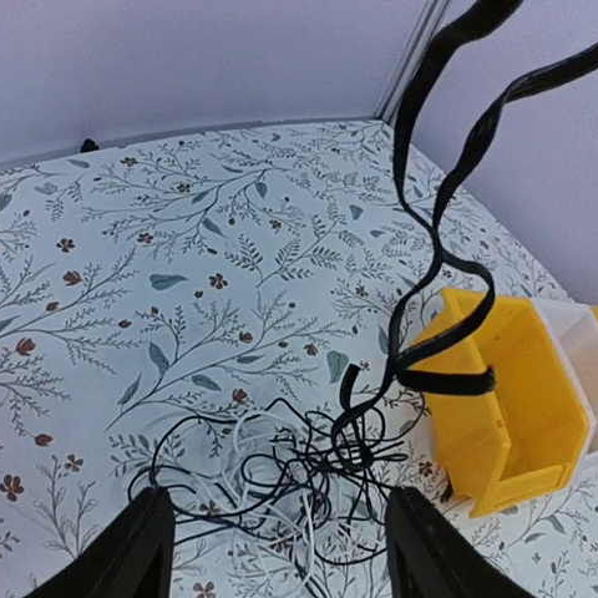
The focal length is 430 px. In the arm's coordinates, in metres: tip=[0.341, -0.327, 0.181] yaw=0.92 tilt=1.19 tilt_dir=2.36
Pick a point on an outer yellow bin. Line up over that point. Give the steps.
Outer yellow bin: pixel (495, 454)
Spot straight below the gripper: (192, 562)
Offset right in the image ~ 0.187 m
Offset up in the image ~ 0.061 m
Image right, in the arm's axes = (cos(yaw), sin(yaw)) = (cos(0.92), sin(0.92)) = (0.606, 0.796)
Image up, in the arm's axes = (-sin(yaw), cos(yaw)) = (-0.796, 0.606)
Move = offset right * image right + offset up * image up = 0.187 * (0.606, 0.796) + 0.061 * (-0.796, 0.606) = (0.065, 0.186) m
Goal = tip + move = (0.341, -0.327) + (0.065, 0.186) = (0.406, -0.141) m
Length of the move = sqrt(0.065**2 + 0.186**2) = 0.197 m
Lined up to begin with (within 0.02 m)? 0.197 >= 0.02, so no
